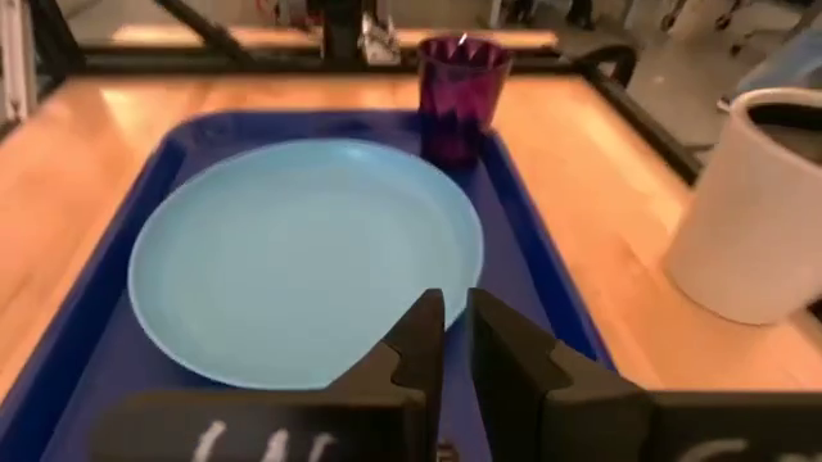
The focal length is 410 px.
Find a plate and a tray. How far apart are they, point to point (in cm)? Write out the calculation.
Plate: at (292, 249), depth: about 33.1 cm
Tray: at (98, 363), depth: about 26.0 cm
Difference in the image plane: about 12.5 cm
Depth difference = 33.1 - 26.0 = 7.1 cm
Total distance = sqrt(difference in the image plane^2 + depth difference^2) = sqrt(12.5^2 + 7.1^2) = 14.4 cm
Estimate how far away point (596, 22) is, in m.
3.67
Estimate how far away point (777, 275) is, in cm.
27.8
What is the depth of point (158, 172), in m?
0.36
